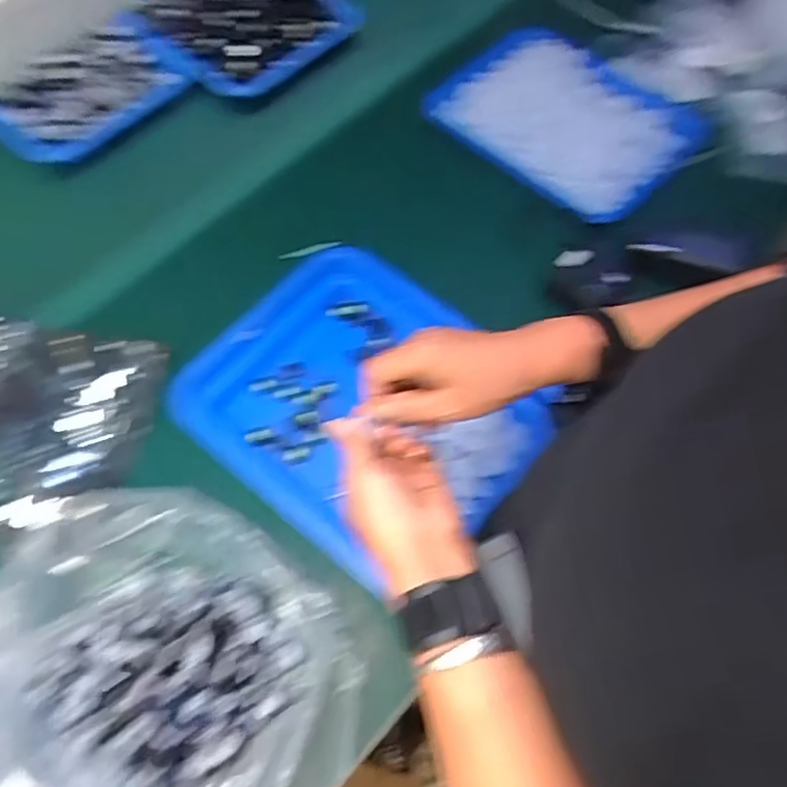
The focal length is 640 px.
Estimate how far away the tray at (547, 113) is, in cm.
89.9
